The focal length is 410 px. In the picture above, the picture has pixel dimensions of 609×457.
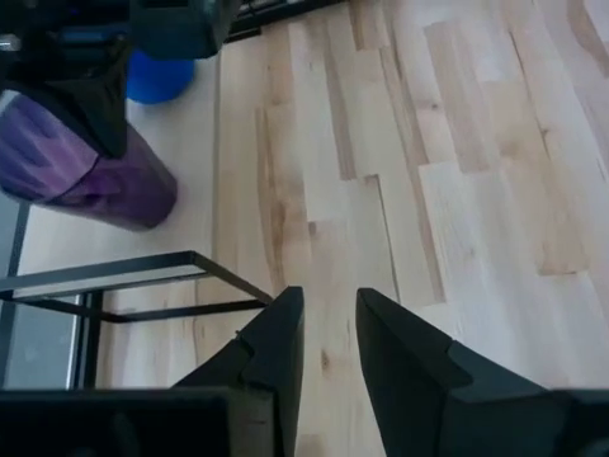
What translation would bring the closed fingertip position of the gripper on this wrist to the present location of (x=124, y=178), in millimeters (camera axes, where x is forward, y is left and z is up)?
(172, 132, 55)

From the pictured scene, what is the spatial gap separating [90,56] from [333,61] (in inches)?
15.99

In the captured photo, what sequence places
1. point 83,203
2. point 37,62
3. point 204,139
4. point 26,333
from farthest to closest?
point 26,333
point 204,139
point 83,203
point 37,62

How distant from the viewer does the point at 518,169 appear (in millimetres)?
441

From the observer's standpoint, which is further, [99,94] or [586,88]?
[586,88]

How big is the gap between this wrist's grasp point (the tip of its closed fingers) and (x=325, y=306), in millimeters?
336

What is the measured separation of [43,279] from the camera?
12.97 inches

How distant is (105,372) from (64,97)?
367 mm

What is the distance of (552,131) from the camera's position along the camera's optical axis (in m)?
0.447

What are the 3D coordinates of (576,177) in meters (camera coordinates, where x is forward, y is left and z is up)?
(0.424, -0.277, 0.052)

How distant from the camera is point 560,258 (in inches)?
15.72

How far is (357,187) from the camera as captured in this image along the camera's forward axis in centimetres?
48.1

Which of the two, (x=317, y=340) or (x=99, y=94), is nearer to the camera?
(x=99, y=94)

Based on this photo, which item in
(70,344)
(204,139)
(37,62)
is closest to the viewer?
(37,62)

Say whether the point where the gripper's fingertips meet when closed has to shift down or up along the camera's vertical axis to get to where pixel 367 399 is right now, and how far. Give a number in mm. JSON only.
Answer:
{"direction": "down", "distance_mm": 144}

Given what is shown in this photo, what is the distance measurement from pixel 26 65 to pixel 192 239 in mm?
169

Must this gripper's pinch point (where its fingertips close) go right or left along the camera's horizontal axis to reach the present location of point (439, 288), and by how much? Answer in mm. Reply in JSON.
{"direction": "right", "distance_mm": 129}

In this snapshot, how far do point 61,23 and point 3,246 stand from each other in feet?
7.264

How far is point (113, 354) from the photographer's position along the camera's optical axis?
1.575 ft

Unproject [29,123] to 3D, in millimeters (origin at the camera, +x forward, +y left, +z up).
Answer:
(274, 188, 72)

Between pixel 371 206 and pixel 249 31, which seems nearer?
pixel 371 206

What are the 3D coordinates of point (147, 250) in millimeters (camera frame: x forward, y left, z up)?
(342, 132, -19)

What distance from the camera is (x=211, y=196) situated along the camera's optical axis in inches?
13.60

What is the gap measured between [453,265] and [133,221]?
30.6 centimetres

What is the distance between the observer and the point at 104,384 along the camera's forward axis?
468 mm

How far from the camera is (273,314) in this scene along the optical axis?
8.7cm

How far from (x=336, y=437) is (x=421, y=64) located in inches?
17.32
